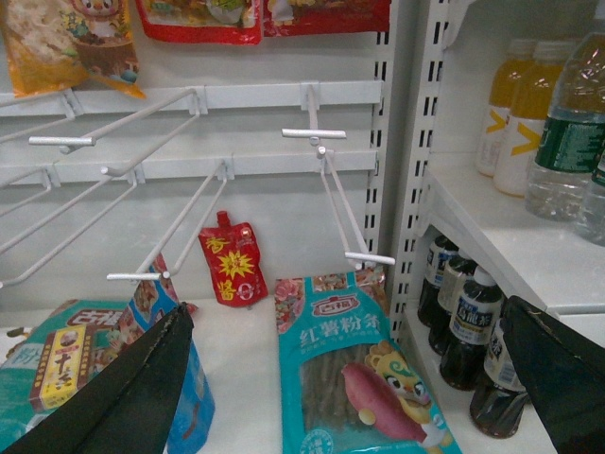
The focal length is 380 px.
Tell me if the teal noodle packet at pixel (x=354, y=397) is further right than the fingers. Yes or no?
yes
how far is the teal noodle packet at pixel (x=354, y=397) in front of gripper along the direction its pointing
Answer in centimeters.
22.3 cm or so.
